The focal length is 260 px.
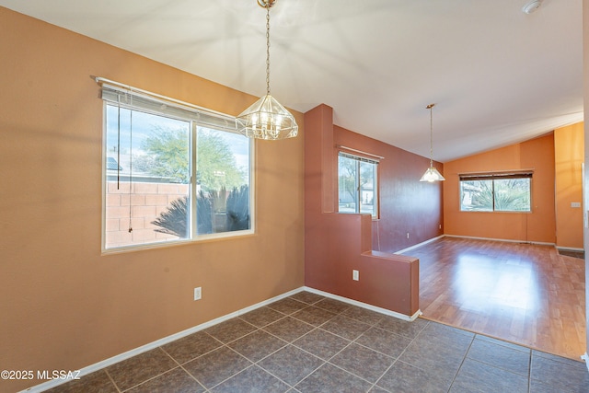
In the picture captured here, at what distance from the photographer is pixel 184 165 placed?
2518 mm

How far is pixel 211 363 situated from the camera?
2064mm

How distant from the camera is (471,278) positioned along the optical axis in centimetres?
427

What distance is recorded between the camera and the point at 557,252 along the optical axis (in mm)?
6133

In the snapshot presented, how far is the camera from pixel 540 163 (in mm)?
7102

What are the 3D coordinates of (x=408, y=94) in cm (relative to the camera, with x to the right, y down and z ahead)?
(147, -132, 337)

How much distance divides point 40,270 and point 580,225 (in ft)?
31.4

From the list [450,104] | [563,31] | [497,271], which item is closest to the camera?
[563,31]

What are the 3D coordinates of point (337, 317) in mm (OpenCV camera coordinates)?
(469, 1321, 2861)

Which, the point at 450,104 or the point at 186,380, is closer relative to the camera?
the point at 186,380

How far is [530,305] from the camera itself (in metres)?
3.18

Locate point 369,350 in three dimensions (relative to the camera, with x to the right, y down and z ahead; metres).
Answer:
(0.64, 1.31, 2.23)

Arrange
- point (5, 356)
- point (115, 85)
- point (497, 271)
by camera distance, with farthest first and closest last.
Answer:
point (497, 271)
point (115, 85)
point (5, 356)

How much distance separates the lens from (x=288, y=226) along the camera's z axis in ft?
11.4

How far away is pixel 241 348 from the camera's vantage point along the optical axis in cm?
225

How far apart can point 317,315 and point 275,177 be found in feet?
5.55

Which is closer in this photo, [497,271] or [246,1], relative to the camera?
[246,1]

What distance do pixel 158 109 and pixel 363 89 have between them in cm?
227

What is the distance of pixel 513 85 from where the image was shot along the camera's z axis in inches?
137

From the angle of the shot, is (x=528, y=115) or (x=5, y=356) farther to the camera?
(x=528, y=115)

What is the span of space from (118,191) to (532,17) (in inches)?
149

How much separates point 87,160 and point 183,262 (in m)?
1.14

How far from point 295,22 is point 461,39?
1556mm
